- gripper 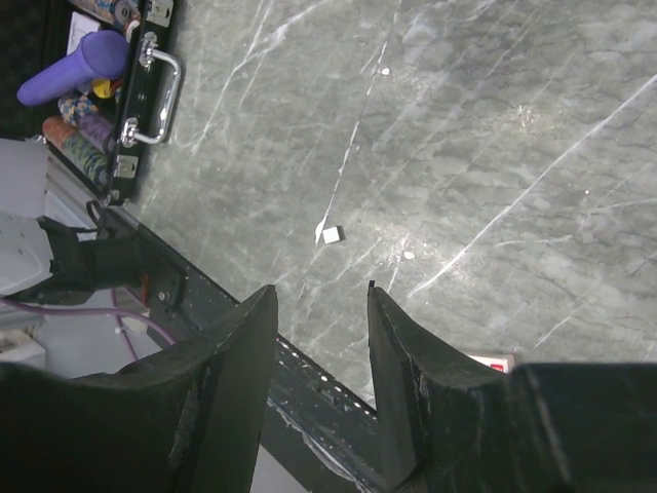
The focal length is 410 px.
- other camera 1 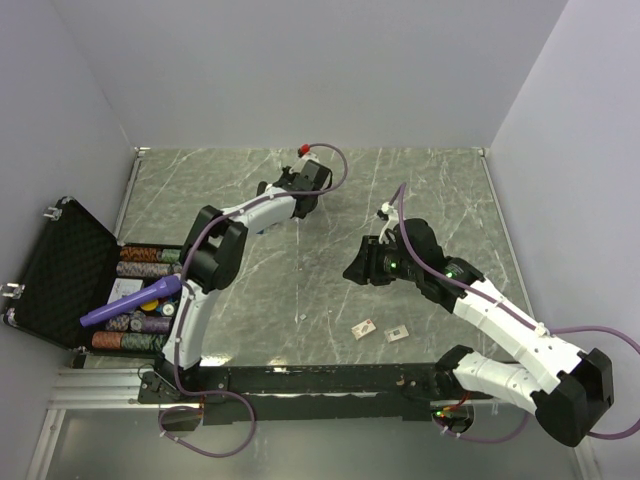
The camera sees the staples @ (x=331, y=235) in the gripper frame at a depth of 34.5 cm.
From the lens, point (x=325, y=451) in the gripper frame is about 36.7 cm away.
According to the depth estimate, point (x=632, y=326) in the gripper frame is 23.2 cm from the camera.
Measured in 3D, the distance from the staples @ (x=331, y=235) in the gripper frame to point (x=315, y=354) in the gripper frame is 11.3 cm.
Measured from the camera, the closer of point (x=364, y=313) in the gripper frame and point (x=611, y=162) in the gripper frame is point (x=611, y=162) in the gripper frame.
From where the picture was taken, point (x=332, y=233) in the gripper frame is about 34.4 cm away.
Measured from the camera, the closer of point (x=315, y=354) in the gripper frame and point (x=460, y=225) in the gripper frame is point (x=460, y=225) in the gripper frame.
